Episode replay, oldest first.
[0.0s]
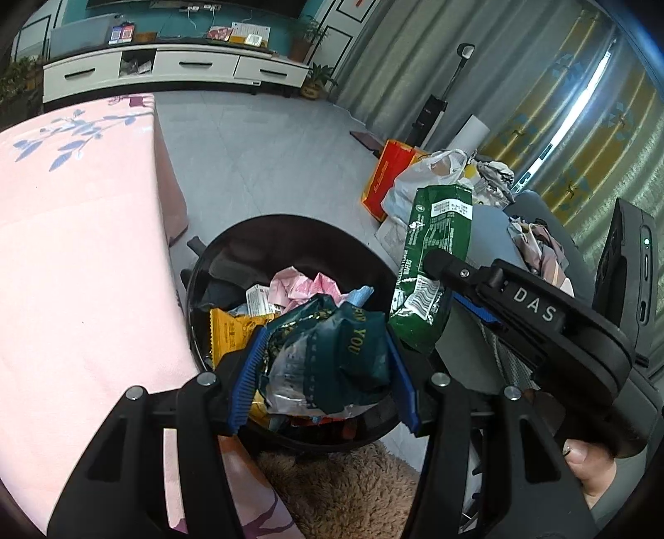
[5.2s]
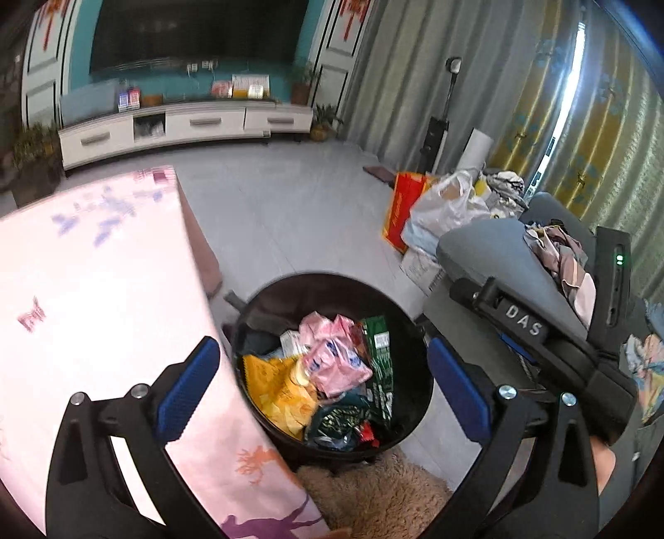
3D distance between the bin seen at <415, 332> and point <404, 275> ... 79.8 centimetres
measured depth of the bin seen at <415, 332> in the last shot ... 29.0 centimetres
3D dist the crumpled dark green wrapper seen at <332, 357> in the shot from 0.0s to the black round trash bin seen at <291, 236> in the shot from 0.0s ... 19.2 centimetres
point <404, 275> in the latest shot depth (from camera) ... 105.1 centimetres
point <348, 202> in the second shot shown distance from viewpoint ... 141.9 centimetres
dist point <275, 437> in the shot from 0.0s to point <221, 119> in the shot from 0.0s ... 148.5 centimetres
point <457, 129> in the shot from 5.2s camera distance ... 148.1 centimetres
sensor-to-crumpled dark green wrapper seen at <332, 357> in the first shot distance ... 9.1 centimetres
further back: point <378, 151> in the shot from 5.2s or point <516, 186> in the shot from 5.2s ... point <378, 151> in the shot from 5.2s
